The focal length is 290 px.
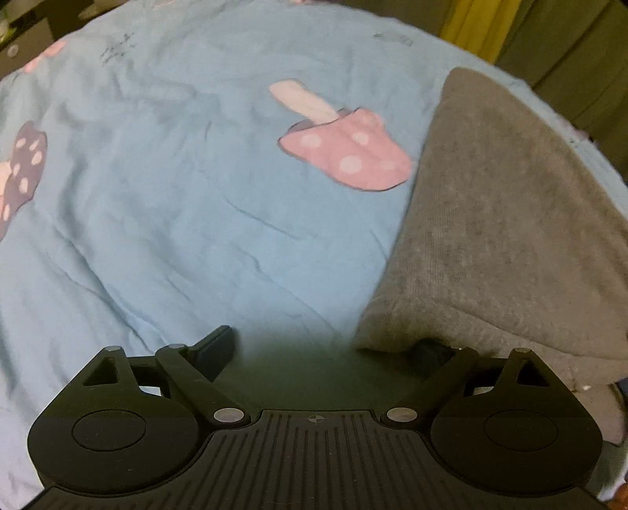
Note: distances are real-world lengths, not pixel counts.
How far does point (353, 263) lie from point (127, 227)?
0.163 meters

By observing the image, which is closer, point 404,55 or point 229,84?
point 229,84

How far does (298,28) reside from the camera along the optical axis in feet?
1.044

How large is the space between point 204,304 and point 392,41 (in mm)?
422

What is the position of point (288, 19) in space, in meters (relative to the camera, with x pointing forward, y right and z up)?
(0.327, -0.049, 0.366)

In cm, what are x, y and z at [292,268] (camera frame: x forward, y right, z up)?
(18.9, -1.8, -0.3)

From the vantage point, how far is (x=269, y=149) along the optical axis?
0.723ft

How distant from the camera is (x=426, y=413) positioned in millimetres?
63

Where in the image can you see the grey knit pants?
[506,235]

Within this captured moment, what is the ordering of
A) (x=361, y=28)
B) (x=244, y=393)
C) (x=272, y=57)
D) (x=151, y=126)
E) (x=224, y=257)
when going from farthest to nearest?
(x=361, y=28), (x=272, y=57), (x=151, y=126), (x=224, y=257), (x=244, y=393)

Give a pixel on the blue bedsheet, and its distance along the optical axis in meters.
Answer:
(177,196), 0.193 meters

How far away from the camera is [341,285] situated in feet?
0.623

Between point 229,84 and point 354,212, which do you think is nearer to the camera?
point 354,212

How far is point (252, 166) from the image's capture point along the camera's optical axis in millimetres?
212

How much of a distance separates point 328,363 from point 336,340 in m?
0.015

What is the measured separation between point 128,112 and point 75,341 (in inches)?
8.79

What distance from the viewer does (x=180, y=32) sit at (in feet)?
0.934

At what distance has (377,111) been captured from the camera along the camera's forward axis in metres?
0.264

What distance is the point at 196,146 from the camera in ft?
0.699
